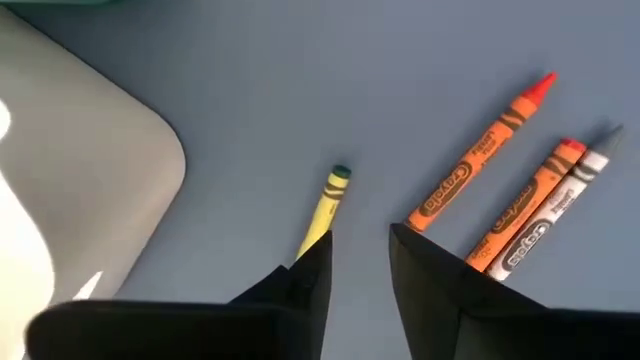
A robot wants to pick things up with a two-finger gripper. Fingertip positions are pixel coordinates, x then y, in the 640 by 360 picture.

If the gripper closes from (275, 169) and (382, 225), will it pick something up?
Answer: Yes

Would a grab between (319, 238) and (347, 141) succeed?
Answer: No

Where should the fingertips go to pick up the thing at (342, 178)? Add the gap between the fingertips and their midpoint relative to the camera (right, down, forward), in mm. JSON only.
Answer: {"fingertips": [[298, 184], [362, 206]], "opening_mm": 32, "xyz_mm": [4, 6, 151]}

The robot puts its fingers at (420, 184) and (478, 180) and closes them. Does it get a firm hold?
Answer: No

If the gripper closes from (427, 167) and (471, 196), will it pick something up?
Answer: Yes

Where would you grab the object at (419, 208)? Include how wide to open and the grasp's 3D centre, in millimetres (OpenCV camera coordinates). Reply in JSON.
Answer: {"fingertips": [[459, 132], [493, 168]], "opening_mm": 23, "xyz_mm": [66, -14, 138]}

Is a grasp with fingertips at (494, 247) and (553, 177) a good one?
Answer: No

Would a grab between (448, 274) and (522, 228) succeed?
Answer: No

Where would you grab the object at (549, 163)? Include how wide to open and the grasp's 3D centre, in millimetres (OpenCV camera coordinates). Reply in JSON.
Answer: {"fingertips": [[494, 176], [565, 226]], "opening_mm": 43, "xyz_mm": [93, 8, 143]}

